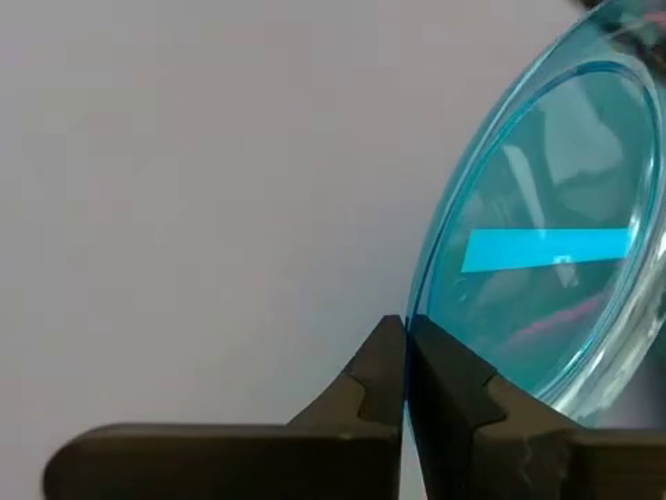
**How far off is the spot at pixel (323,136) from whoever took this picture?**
23.8 cm

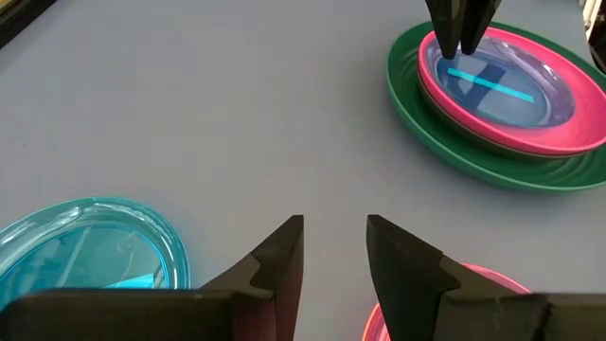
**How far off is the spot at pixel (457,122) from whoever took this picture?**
27.9 cm

